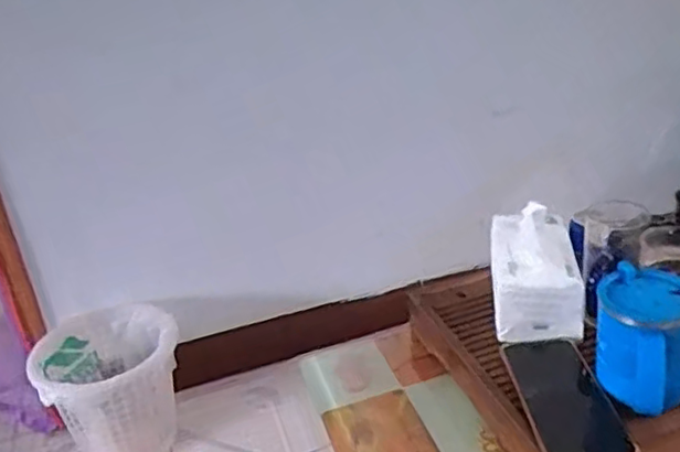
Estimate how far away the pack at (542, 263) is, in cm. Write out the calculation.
Edge pixels: (531, 200), (537, 342)
True span ≈ 14.9 cm
Span in the image = √((537 − 531)² + (342 − 200)²) = 142 px
Focal length ≈ 680 px
Distance from the camera = focal length × true span / span in the image = 680 × 14.9 / 142 = 71.4 cm
